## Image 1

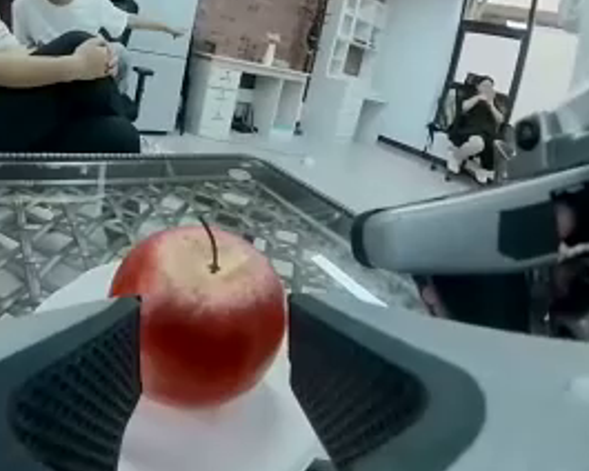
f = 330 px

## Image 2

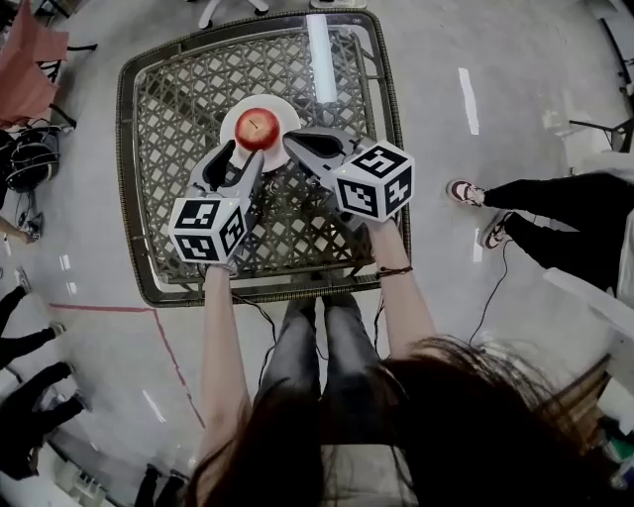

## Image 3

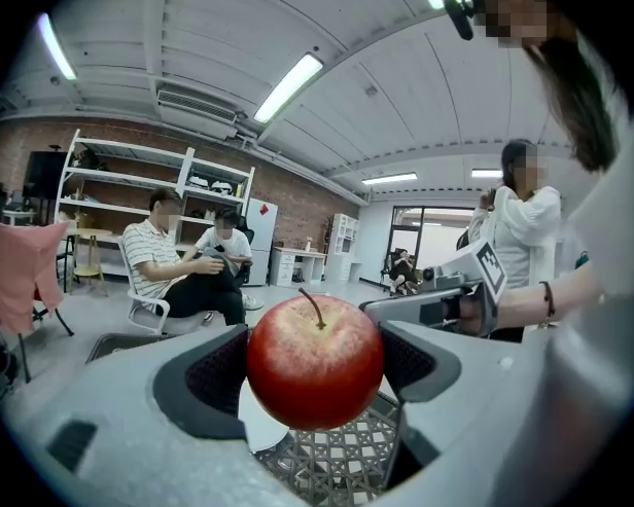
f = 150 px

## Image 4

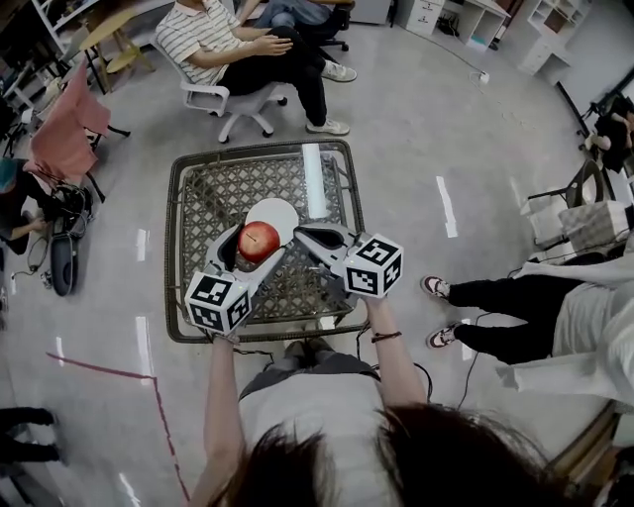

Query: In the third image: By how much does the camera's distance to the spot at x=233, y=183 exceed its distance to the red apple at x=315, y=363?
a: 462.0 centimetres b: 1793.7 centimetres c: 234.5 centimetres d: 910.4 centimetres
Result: c
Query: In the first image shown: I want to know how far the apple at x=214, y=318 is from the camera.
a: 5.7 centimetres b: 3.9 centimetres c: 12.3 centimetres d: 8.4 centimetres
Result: c
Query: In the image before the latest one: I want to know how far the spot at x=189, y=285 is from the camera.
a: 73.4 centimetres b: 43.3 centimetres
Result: a
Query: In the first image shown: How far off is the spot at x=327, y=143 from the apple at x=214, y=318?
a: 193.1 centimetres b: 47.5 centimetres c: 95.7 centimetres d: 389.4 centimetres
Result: d
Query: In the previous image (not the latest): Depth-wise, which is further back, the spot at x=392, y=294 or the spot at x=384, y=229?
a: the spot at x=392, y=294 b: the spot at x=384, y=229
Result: b
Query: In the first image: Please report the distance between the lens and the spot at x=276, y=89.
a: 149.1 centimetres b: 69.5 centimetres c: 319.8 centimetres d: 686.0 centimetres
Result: c
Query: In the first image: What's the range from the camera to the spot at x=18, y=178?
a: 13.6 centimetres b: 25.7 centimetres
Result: b
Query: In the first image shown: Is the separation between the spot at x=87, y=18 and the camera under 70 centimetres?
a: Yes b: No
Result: b
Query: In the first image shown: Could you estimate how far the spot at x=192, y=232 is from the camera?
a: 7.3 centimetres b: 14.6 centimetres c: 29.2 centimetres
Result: b
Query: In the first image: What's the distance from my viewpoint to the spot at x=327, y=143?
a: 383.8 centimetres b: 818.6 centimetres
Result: a
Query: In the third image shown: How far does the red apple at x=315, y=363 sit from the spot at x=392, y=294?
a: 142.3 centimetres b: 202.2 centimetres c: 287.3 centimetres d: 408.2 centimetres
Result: d
